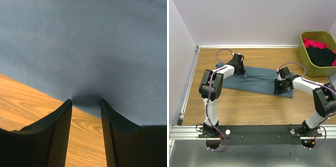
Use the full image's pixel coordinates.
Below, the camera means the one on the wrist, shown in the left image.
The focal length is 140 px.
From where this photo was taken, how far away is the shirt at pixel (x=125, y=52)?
approximately 11.9 centimeters
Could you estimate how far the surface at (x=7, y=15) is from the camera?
approximately 13.6 centimeters
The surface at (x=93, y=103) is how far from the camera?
approximately 15.7 centimeters
